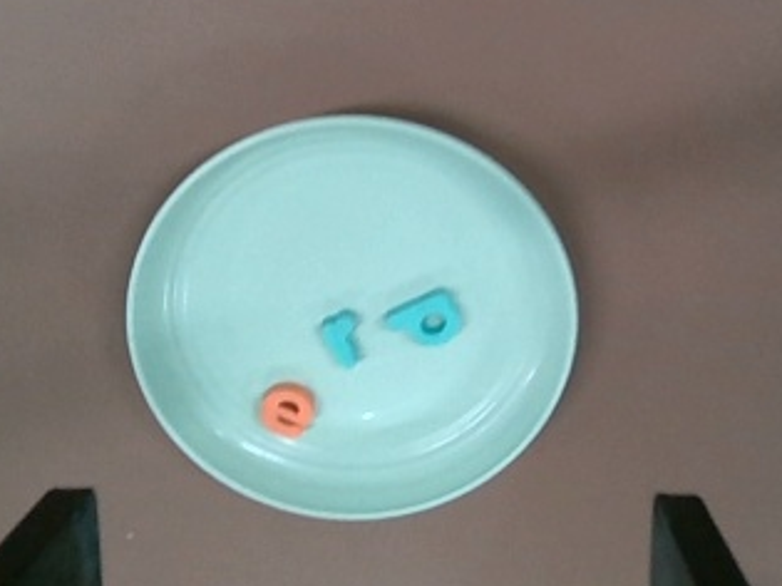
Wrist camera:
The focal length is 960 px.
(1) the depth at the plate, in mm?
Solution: 444
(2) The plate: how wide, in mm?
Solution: 198
